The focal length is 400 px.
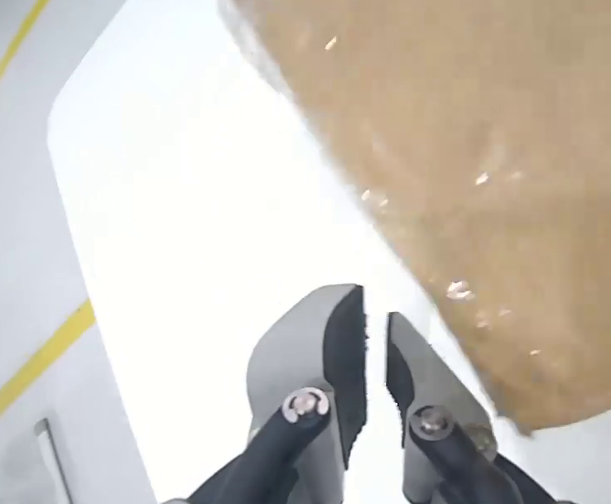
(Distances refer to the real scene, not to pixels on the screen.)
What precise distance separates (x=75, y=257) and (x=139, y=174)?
4.549 ft

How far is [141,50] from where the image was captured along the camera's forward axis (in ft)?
1.437

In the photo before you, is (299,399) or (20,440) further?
(20,440)

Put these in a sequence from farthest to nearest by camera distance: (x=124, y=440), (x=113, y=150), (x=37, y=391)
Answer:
(x=37, y=391) → (x=124, y=440) → (x=113, y=150)

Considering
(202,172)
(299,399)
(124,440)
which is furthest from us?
(124,440)

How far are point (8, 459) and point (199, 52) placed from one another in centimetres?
218.4

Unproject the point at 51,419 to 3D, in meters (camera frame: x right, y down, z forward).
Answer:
(-1.015, 0.661, 1.615)

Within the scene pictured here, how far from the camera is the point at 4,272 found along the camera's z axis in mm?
1933

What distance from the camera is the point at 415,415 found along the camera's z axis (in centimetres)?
8.2

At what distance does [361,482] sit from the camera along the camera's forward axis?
24.7cm

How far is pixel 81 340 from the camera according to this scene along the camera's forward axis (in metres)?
1.537

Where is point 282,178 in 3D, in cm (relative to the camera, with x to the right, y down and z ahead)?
(-1.6, -5.5, 31.9)

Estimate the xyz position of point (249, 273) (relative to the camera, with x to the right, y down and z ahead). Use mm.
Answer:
(-44, 17, 325)

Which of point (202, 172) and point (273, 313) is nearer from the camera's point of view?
point (273, 313)

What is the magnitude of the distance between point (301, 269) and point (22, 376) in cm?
196.7

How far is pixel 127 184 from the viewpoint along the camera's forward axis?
16.84 inches

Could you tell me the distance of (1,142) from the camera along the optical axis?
2071 mm

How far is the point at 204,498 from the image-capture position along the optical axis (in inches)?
3.04

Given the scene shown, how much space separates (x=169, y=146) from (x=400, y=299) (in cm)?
26.5

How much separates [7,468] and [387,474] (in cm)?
227.3

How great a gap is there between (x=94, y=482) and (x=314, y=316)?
1.734 m

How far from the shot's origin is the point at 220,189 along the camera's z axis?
1.162 ft

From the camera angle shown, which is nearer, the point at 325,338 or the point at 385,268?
the point at 325,338
